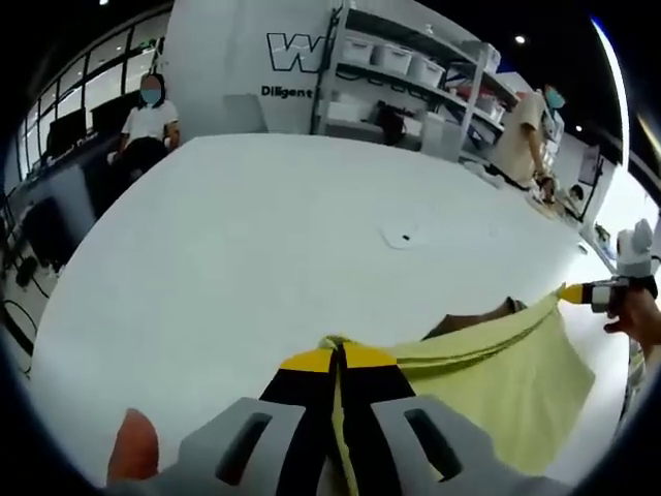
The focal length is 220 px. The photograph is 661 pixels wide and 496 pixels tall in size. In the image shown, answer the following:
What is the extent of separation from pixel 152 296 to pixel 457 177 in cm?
82.8

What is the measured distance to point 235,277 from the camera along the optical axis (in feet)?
0.591

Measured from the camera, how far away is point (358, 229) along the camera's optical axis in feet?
0.893

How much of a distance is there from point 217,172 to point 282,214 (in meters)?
0.201

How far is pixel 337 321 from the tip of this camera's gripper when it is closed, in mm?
42

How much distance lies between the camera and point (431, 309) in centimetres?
18.9

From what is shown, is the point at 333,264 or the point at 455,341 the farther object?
the point at 333,264

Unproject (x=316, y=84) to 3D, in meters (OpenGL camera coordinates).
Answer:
(-0.199, 1.682, -1.795)

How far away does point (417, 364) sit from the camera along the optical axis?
0.123m

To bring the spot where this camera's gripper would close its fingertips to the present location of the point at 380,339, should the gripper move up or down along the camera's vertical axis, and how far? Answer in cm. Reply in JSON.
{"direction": "down", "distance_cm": 2.1}

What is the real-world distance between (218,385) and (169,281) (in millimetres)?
109

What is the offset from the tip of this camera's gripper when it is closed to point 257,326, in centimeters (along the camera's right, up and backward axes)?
(-5.6, -0.8, -2.5)

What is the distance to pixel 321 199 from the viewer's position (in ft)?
1.046

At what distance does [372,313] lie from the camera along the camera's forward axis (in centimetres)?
17.7

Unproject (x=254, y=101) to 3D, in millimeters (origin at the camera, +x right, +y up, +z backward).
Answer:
(-652, 1169, -1387)

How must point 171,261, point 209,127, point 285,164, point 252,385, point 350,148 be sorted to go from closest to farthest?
1. point 252,385
2. point 171,261
3. point 285,164
4. point 350,148
5. point 209,127

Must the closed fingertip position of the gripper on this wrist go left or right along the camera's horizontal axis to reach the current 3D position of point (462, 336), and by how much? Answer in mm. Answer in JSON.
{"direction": "right", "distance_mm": 102}

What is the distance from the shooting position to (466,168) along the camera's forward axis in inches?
34.60

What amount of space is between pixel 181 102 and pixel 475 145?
3.817m

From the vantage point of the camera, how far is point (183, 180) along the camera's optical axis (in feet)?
1.027

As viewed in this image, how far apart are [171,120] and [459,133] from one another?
2.716 metres

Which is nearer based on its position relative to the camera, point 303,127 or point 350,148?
point 350,148

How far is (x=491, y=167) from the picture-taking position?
1102 millimetres

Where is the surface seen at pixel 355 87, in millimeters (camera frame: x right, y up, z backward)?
(214, 1725, -1896)

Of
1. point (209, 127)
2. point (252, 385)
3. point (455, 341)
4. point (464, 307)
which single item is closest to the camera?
point (252, 385)

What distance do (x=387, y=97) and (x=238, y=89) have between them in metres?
1.631
